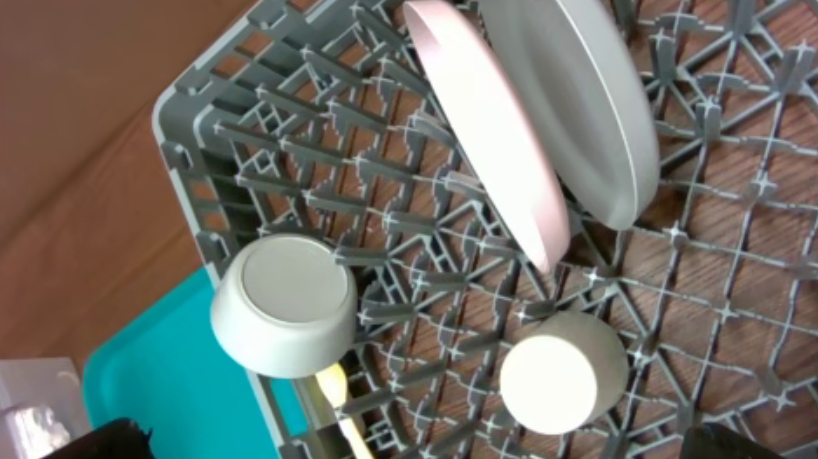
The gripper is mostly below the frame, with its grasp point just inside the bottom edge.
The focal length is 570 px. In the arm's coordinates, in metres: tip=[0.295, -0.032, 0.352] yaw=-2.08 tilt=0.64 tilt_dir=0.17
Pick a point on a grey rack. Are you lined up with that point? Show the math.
Grey rack: at (307, 143)
Spot straight below the gripper: (618, 315)
Error right in the picture ~ -0.264 m
Error up in the picture ~ 0.146 m
Picture right, in the arm's axes = (cos(yaw), sin(yaw)) = (cos(-2.08), sin(-2.08)) = (-0.487, -0.873)
Picture up, in the arm's axes = (-sin(yaw), cos(yaw)) = (0.873, -0.487)
Move = error right * picture right + error up * picture up = -0.264 * (-0.487, -0.873) + 0.146 * (0.873, -0.487) = (0.256, 0.159) m
Target = tip + move = (0.295, -0.032) + (0.256, 0.159) = (0.551, 0.127) m
Distance to move = sqrt(0.256**2 + 0.159**2) = 0.301 m
Lined up (within 0.02 m)? 0.301 >= 0.02, so no
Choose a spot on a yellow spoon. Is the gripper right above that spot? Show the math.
Yellow spoon: at (332, 377)
Spot straight below the gripper: (618, 315)
Error right in the picture ~ -0.223 m
Error up in the picture ~ -0.058 m
Picture right, in the arm's axes = (cos(yaw), sin(yaw)) = (cos(-2.08), sin(-2.08)) = (-0.487, -0.873)
Picture up, in the arm's axes = (-sin(yaw), cos(yaw)) = (0.873, -0.487)
Move = error right * picture right + error up * picture up = -0.223 * (-0.487, -0.873) + (-0.058) * (0.873, -0.487) = (0.058, 0.223) m
Target = tip + move = (0.295, -0.032) + (0.058, 0.223) = (0.353, 0.191) m
Distance to move = sqrt(0.058**2 + 0.223**2) = 0.230 m
Lined up (within 0.02 m)? 0.230 >= 0.02, so no
